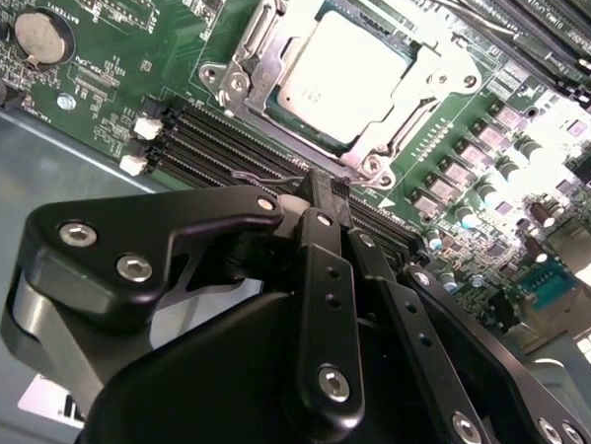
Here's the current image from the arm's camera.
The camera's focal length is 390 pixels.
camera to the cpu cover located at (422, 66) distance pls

Close to 15.3 cm.

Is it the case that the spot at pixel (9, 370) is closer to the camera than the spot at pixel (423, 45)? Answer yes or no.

No.

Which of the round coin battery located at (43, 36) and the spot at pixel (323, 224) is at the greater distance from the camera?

It's the round coin battery located at (43, 36).

